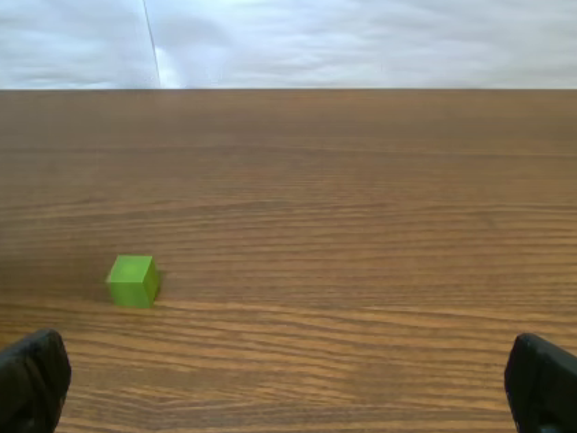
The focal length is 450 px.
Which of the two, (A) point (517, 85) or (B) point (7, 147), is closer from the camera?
(B) point (7, 147)

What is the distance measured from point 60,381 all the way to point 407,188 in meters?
0.38

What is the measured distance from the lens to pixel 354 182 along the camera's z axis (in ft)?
1.46

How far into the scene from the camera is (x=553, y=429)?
0.09m

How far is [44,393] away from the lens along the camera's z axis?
8.9cm

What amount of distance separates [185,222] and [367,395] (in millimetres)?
220

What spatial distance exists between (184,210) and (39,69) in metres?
0.40

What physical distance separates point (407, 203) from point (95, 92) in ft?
1.56

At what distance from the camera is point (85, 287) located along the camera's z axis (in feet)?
1.12

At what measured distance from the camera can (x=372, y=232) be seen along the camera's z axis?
385mm

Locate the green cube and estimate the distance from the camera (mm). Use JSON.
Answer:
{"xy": [133, 282], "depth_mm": 313}

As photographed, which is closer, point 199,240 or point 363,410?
point 363,410

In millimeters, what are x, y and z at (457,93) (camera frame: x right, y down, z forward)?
(225, -164, 601)

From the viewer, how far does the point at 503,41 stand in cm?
58.0

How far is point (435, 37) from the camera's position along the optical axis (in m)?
0.58

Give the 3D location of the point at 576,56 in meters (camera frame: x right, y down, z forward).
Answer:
(0.377, -0.209, 0.588)

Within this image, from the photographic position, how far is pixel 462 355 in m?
0.28
